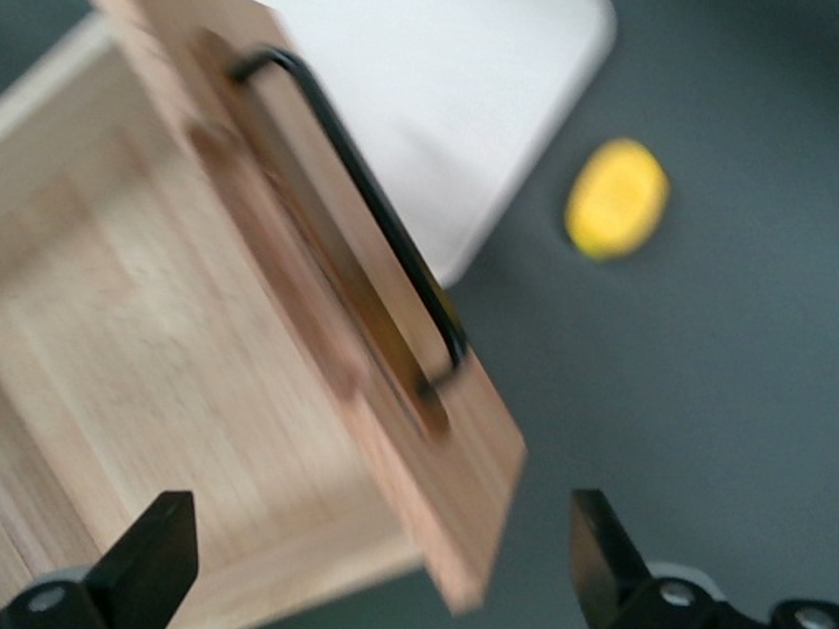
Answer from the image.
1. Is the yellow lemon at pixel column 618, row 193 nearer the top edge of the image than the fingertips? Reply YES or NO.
YES.
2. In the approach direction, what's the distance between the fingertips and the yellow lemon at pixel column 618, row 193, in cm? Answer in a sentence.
The approach depth from the fingertips to the yellow lemon at pixel column 618, row 193 is about 30.5 cm.
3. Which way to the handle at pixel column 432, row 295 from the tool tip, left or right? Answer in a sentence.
The handle at pixel column 432, row 295 lies to the gripper's right.
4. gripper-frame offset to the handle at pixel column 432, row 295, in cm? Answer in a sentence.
Measured from the fingertips in the tool frame, the handle at pixel column 432, row 295 lies 1.5 cm right, 3.6 cm up and 9.9 cm forward.
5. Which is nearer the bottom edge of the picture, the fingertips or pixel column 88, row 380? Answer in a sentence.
The fingertips are nearer the bottom of the picture than pixel column 88, row 380.
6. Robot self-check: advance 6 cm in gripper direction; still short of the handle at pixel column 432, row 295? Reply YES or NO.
YES
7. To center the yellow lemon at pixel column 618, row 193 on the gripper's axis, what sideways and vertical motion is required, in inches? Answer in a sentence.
The in-plane displacement from the gripper axis to the yellow lemon at pixel column 618, row 193 amounts to 5.9 in right and 3.1 in up.
